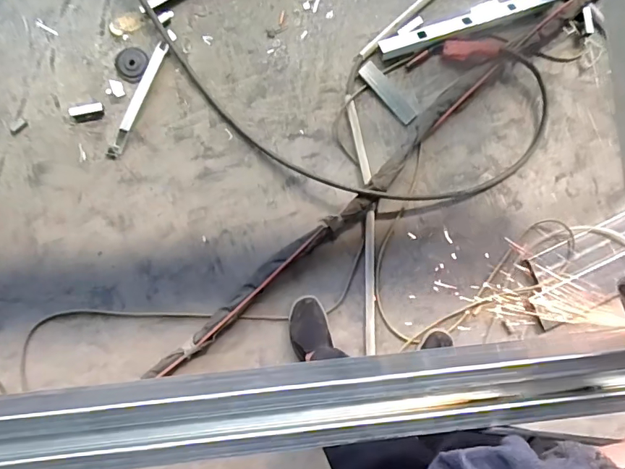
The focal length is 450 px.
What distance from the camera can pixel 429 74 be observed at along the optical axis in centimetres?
126.6

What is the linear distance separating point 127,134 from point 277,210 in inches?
17.28

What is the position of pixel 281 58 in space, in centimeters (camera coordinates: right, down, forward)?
(-8.1, -46.1, 118.3)

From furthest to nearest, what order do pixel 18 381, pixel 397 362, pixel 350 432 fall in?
pixel 18 381, pixel 397 362, pixel 350 432

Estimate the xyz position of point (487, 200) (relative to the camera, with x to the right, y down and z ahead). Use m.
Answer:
(0.492, -0.094, 1.282)

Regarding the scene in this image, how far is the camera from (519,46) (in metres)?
1.26

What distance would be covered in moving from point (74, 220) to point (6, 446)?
2.805 feet

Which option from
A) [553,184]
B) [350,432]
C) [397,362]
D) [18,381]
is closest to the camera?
[350,432]

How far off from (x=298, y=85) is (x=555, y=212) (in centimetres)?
79.0

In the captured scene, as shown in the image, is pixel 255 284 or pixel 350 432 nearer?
pixel 350 432

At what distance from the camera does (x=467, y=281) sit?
125.2 centimetres

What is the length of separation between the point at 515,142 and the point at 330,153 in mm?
519

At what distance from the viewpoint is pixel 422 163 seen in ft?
4.17

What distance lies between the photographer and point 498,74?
1291mm

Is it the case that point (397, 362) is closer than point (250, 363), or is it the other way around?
point (397, 362)

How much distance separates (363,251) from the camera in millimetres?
1230

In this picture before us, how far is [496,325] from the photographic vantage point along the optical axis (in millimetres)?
1240

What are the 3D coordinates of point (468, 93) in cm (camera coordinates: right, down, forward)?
(43.4, -39.4, 127.2)

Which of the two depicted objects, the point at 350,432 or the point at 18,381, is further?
the point at 18,381

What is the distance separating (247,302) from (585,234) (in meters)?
0.94

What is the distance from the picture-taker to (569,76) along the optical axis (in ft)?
4.27

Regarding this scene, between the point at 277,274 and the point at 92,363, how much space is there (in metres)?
0.53

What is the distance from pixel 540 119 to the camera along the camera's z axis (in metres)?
1.29
